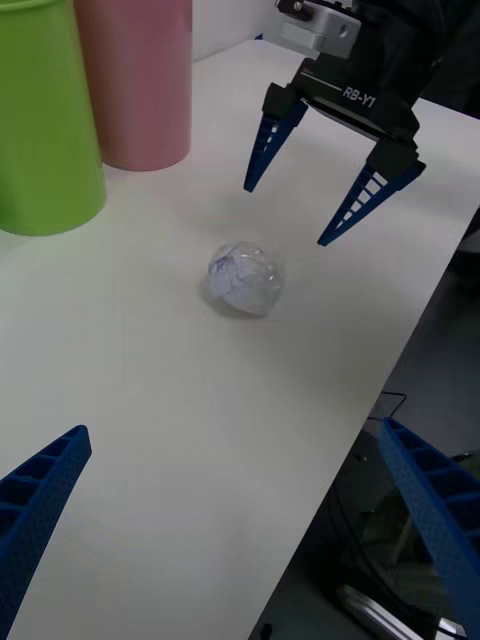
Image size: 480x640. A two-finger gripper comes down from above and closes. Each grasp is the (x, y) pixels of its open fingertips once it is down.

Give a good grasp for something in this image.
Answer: [[204, 282], [287, 276]]

